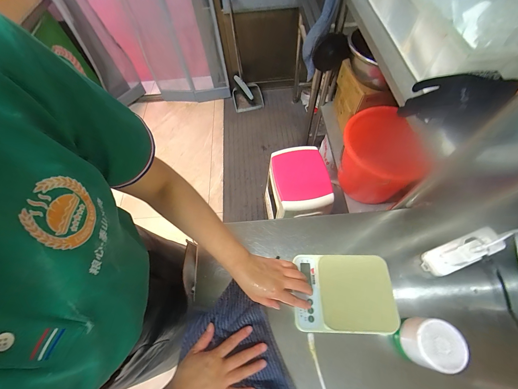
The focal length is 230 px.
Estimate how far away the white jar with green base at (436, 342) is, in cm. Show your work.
Edges: (393, 335), (469, 360)
True size ~ 14.3 cm
Size in pixels = sqrt((469 - 393)**2 + (360 - 335)**2) = 80 px
Distance = focal length * true size / size in pixels = 230 * 14.3 / 80 = 41.1 cm
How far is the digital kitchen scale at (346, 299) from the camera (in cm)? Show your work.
Edges: (293, 309), (397, 309)
True size ~ 20.8 cm
Size in pixels = 397 - 293 = 104 px
Distance = focal length * true size / size in pixels = 230 * 20.8 / 104 = 46.0 cm
